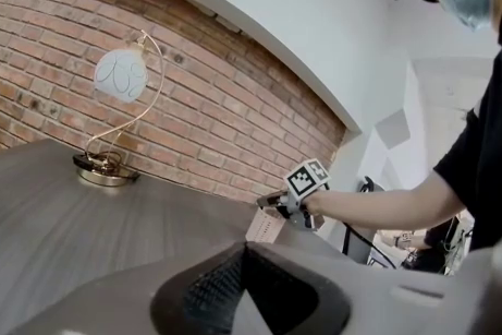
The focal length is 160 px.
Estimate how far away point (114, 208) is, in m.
0.300
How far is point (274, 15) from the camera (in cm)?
49.1
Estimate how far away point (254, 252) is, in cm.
9.4
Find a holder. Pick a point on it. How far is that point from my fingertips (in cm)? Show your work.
Where the fingertips would meet: pixel (249, 238), depth ≈ 11.0 cm
Holder: pixel (265, 226), depth ≈ 42.6 cm
Ahead = object depth - fingertip depth = 42.6 - 11.0 = 31.6 cm
Right of the fingertips ≈ 6.5 cm
Down from the fingertips ≈ 11.8 cm
Distance = √(ahead² + right² + down²) = √(31.6² + 6.5² + 11.8²) = 34.4 cm
